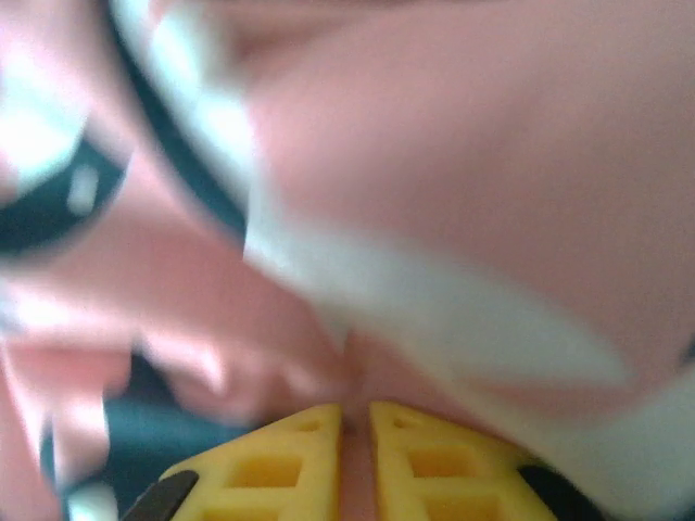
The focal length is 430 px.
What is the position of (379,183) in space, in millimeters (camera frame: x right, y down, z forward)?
(6, -16, 89)

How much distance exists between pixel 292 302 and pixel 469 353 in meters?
0.041

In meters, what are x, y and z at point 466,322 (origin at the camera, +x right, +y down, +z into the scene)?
(0.024, 0.013, 0.087)

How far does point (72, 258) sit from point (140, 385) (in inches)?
1.50

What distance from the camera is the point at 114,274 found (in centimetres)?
10.8

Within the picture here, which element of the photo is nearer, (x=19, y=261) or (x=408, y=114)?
(x=408, y=114)

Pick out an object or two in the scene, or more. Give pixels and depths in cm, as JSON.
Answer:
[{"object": "pink cloth", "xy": [358, 380], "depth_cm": 9.7}]

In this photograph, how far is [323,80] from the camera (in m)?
0.090

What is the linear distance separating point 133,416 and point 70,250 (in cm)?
4.7

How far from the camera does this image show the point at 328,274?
0.309 ft

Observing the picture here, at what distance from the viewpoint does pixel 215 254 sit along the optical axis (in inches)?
4.03

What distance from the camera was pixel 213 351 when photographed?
10.0 cm

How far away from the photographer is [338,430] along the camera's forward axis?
0.256 ft

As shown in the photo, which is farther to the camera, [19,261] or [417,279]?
[19,261]

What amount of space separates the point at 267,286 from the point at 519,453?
0.062m

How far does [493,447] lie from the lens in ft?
0.226

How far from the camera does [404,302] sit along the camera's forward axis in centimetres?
9.0
